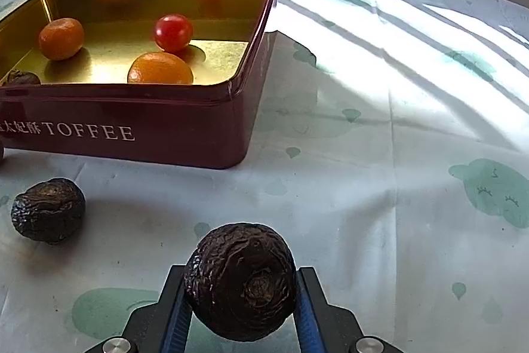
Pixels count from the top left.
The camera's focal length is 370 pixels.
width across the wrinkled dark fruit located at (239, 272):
3.4 cm.
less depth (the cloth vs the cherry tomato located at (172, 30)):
The cloth.
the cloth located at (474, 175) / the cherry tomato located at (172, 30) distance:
23.0 cm.
